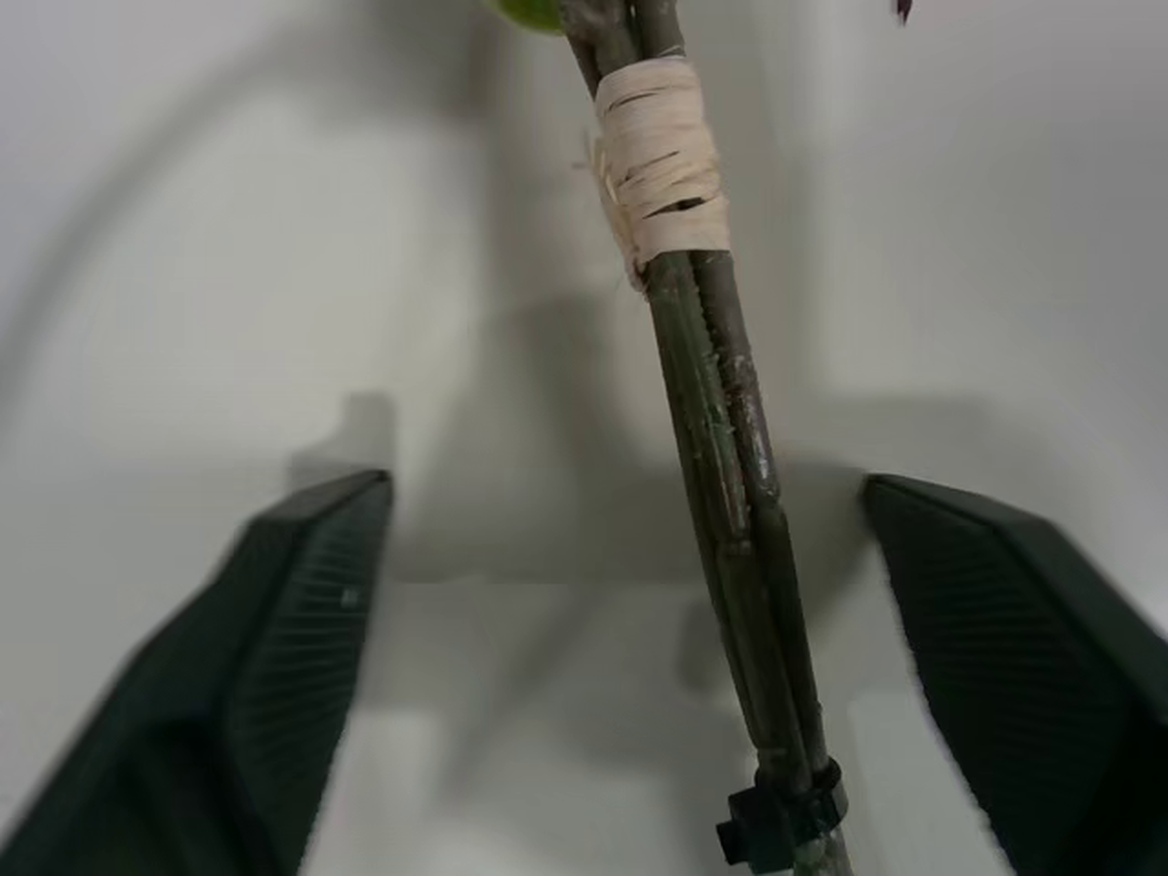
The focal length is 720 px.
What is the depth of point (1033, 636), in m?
0.068
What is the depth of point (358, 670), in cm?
8.8
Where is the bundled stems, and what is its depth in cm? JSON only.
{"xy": [729, 491], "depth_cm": 8.5}
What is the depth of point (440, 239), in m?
0.110
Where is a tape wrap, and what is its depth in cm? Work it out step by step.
Position in the image: (659, 168)
Endpoints: (630, 66), (677, 250)
Size in pixels = sqrt((677 - 630)**2 + (250 - 66)**2) = 190 px
Physical size ~ 2.2 cm
Distance from the camera = focal length * physical size / size in pixels = 720 * 2.2 / 190 = 8.3 cm
